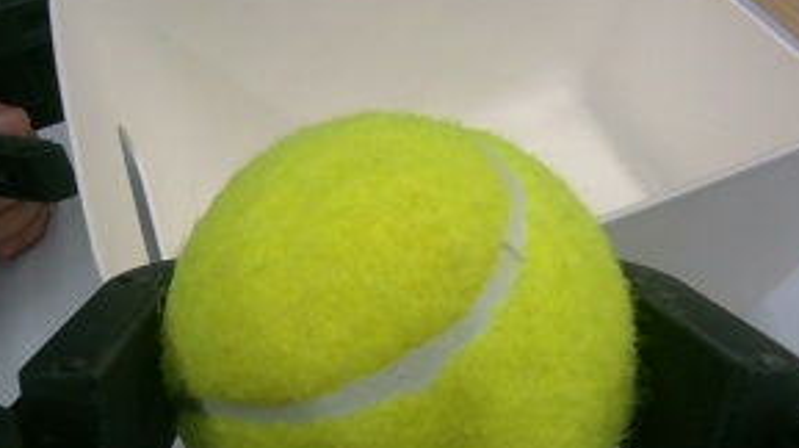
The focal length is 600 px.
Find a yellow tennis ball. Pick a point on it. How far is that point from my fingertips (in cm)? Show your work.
Where the fingertips would meet: at (388, 358), depth ≈ 11.2 cm
Yellow tennis ball: at (402, 347), depth ≈ 6.8 cm
Ahead = object depth - fingertip depth = 6.8 - 11.2 = -4.4 cm
Right of the fingertips ≈ -0.2 cm
Down from the fingertips ≈ -0.5 cm
Straight-line distance = sqrt(ahead^2 + right^2 + down^2) = sqrt((-4.4)^2 + (-0.2)^2 + (-0.5)^2) = 4.4 cm
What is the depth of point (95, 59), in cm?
21.2
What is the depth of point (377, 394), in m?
0.068
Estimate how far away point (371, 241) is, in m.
0.069
